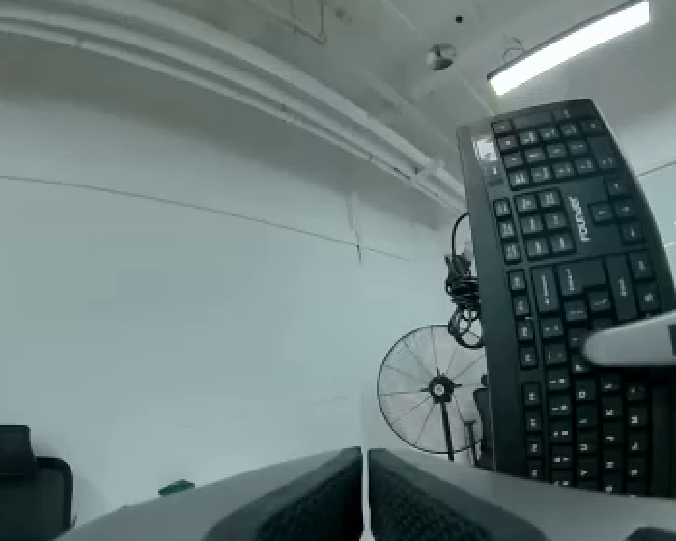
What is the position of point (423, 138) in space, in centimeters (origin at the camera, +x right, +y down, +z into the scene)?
(20.7, -33.2, 67.8)

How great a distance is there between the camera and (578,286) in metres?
0.180

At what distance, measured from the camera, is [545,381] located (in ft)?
0.580

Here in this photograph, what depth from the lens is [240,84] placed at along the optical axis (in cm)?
53.5

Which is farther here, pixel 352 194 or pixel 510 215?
pixel 352 194

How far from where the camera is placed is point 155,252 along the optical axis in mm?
474

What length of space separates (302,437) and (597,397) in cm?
53.3

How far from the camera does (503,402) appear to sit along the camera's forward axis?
0.633 ft

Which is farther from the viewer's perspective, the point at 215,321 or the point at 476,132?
the point at 215,321

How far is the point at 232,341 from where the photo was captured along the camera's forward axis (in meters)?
0.517

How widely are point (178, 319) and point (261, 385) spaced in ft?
0.642

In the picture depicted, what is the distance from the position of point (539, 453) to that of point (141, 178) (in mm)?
657

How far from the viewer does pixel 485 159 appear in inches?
10.36

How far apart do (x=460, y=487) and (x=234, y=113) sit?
65.4 cm

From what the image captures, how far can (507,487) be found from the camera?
5.9 centimetres

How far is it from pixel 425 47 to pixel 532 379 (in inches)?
35.47

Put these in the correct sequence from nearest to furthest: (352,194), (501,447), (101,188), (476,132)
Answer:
(501,447), (476,132), (101,188), (352,194)

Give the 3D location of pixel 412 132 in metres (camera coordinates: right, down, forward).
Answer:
(0.176, -0.341, 0.669)

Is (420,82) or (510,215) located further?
(420,82)

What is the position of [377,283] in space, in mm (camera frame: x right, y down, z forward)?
(85, 27, 621)

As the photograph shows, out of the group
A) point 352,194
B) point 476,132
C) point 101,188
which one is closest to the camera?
point 476,132

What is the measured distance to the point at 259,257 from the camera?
546mm

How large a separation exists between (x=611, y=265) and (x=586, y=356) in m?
0.074
